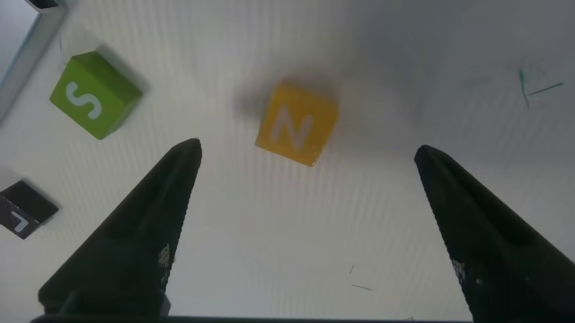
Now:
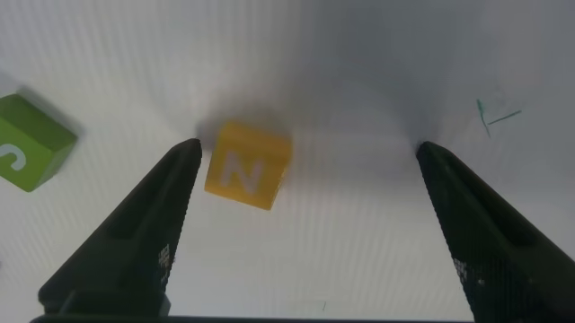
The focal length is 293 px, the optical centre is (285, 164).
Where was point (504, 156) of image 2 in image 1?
[542, 128]
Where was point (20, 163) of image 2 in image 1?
[95, 113]
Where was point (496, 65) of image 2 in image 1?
[542, 36]
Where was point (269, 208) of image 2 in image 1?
[312, 165]
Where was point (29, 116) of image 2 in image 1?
[106, 71]
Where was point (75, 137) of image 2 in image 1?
[141, 94]
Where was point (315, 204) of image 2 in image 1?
[353, 167]
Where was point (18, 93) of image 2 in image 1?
[97, 51]
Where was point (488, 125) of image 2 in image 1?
[528, 96]
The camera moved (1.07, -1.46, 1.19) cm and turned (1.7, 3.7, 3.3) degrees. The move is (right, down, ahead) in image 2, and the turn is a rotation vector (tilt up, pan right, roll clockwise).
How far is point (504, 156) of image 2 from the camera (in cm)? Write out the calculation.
In image 1: (542, 128)
Lens distortion: small
Corrected for the turn = (542, 128) rotated by (-1.7, -3.7, -3.3) degrees = (507, 125)
Disparity in y = 125 - 156 = -31 px
Pixels from centre = 125 - 164 = -39 px
Depth = (focal length * move down - pixels from centre * move ahead) / disparity = (293 * (-1.46) - (-39) * 1.19) / (-31) = (-427.78 - (-46.41)) / (-31) = -381.37 / (-31) = 12.3 cm
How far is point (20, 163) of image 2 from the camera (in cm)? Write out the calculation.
In image 1: (95, 113)
Lens distortion: small
Corrected for the turn = (95, 113) rotated by (-1.7, -3.7, -3.3) degrees = (65, 132)
Disparity in x = 65 - 20 = 45 px
Pixels from centre = 65 - 285 = -220 px
Depth = (focal length * move right - pixels from centre * move ahead) / disparity = (293 * 1.07 - (-220) * 1.19) / 45 = (313.51 - (-261.8)) / 45 = 575.31 / 45 = 12.8 cm
